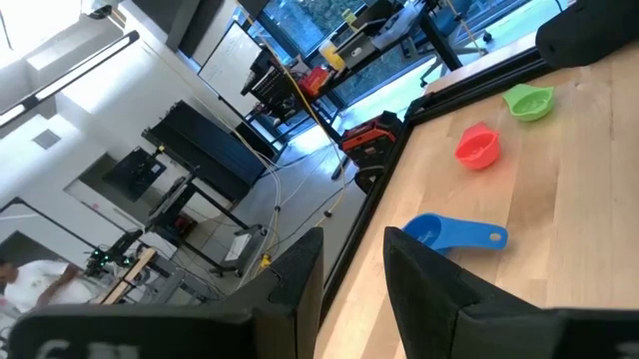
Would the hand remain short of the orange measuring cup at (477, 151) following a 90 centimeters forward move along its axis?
no
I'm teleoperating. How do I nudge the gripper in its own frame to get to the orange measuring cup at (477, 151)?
right by 21.5 centimeters, then down by 6.1 centimeters, then forward by 36.1 centimeters
